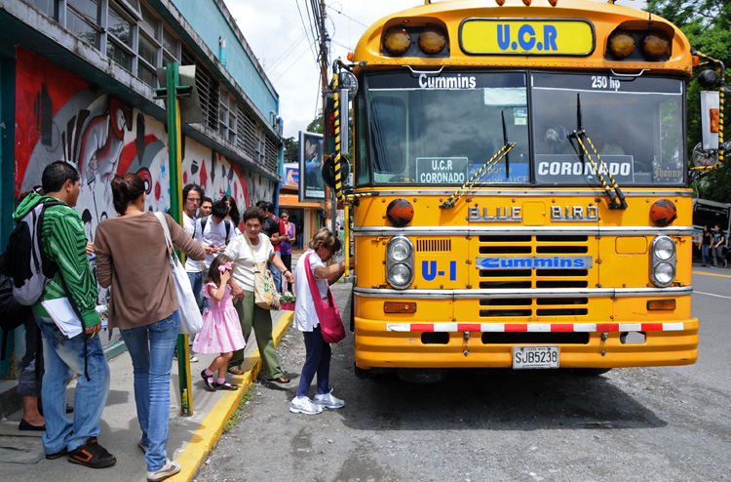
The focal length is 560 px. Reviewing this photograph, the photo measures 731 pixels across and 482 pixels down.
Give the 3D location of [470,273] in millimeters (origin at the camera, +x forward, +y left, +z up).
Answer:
(4395, -818, -255)

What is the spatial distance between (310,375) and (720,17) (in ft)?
89.5

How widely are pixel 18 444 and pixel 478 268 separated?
136 inches

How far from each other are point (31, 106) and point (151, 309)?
8.52 feet

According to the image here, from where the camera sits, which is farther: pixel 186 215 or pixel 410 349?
pixel 186 215

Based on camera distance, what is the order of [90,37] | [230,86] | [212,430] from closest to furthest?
1. [212,430]
2. [90,37]
3. [230,86]

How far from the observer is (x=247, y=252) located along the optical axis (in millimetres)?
5477

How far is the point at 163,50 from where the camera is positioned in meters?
8.20

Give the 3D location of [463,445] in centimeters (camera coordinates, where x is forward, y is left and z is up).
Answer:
(425, -74, -154)

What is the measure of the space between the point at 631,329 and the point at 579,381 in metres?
1.89

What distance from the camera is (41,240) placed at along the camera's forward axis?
3.36 m

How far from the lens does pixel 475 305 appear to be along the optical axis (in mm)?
4387

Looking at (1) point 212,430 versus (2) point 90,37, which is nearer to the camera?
(1) point 212,430

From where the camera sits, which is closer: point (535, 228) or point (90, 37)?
point (535, 228)

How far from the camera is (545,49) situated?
182 inches

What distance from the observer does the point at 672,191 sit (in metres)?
4.57

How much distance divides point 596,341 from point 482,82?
2.26 metres

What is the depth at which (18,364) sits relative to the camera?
468cm

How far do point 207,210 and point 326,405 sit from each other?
9.27 feet

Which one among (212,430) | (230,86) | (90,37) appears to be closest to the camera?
(212,430)

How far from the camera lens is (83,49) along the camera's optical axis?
16.6 ft

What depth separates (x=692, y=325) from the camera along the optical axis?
4.50 meters

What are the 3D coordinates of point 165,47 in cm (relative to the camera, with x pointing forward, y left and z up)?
(843, 300, 290)
